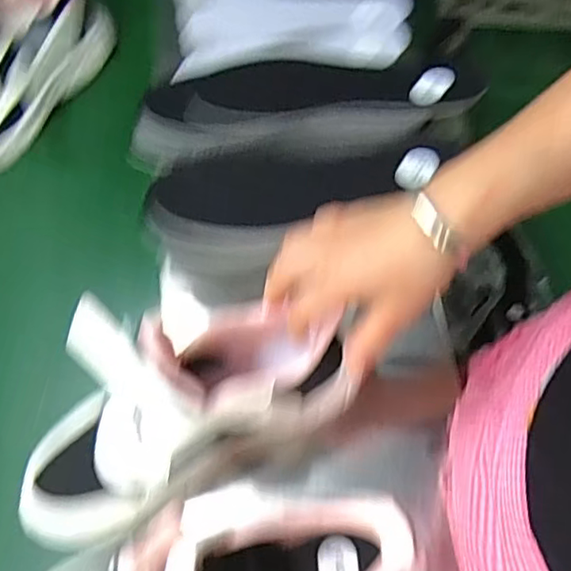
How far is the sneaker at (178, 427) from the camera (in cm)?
38.9
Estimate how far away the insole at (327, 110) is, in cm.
51.4
